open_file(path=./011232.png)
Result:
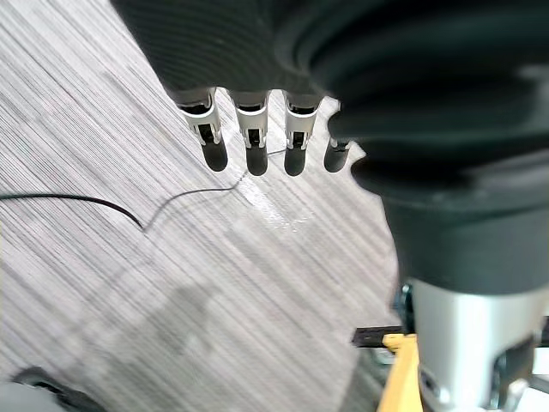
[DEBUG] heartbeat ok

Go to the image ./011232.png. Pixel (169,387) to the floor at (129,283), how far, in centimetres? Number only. 21.3
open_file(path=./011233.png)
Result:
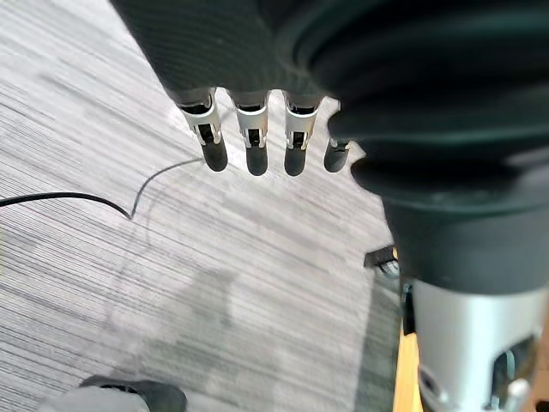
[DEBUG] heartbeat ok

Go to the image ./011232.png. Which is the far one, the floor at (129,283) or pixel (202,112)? floor at (129,283)
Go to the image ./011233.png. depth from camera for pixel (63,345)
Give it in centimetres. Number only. 45.6
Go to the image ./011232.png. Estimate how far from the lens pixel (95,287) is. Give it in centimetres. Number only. 50.0
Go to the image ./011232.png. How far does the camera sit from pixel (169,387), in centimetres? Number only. 49.5
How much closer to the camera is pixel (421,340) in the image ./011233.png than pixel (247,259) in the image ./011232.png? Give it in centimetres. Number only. 60.2
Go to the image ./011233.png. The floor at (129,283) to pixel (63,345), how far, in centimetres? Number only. 13.7
